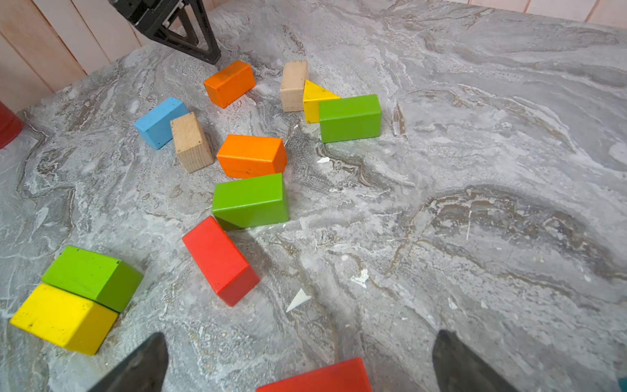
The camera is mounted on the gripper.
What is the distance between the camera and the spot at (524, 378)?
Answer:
Approximately 0.160 meters
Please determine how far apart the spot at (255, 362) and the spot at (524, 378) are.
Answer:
Approximately 0.159 meters
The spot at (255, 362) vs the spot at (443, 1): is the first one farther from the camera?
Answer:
No
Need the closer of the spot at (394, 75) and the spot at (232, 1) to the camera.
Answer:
The spot at (394, 75)
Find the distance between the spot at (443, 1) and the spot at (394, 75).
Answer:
Approximately 0.216 meters
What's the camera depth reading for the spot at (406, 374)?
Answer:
Approximately 0.166 meters
